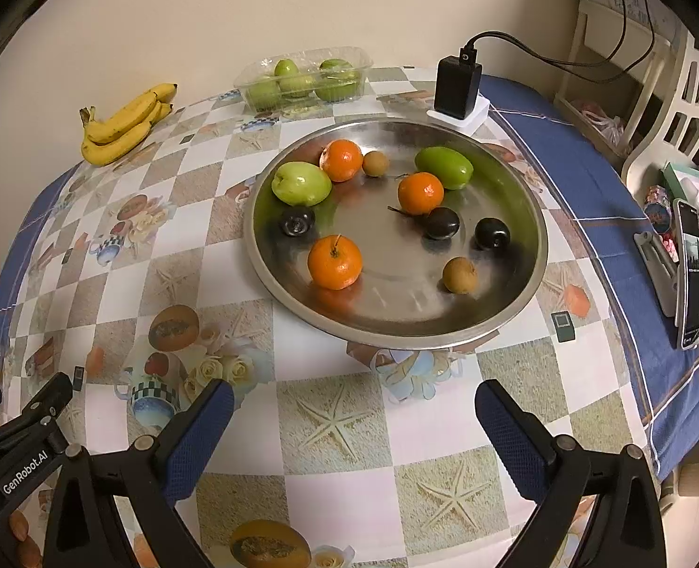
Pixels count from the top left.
Q1. How much is the distance from the round metal tray located at (x=518, y=306) to the white block located at (x=470, y=123)? A rough figure will do.
A1. About 23 centimetres.

Q2. Distance from camera: which is greater, pixel (x=216, y=250) or the white block located at (x=470, y=123)?
A2. The white block located at (x=470, y=123).

Q3. Tell me the distance from the camera to the round metal tray located at (x=518, y=306). A rough figure will do.
A3. About 15 centimetres.

Q4. I need the depth offset of pixel (x=576, y=143) relative to pixel (x=317, y=249), please. A rough figure will do.
A4. About 12 centimetres.

Q5. How far is pixel (x=535, y=463) from where the picture was taken? A rough figure will do.
A5. About 6 centimetres.

